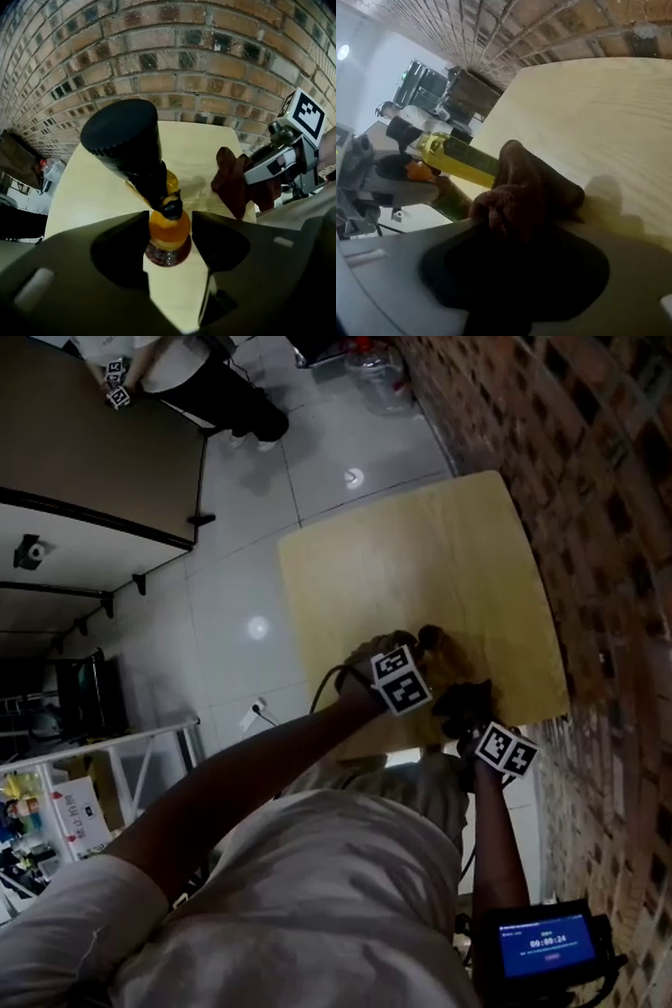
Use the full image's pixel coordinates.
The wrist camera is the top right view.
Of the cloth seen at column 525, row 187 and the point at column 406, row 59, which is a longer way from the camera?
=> the point at column 406, row 59
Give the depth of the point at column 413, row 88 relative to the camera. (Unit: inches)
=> about 159.7in
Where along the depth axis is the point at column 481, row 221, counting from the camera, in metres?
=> about 0.093m
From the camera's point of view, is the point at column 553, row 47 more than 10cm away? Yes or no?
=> yes
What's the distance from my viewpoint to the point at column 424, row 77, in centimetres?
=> about 397.2cm
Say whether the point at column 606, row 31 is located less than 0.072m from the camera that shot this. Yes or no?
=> no
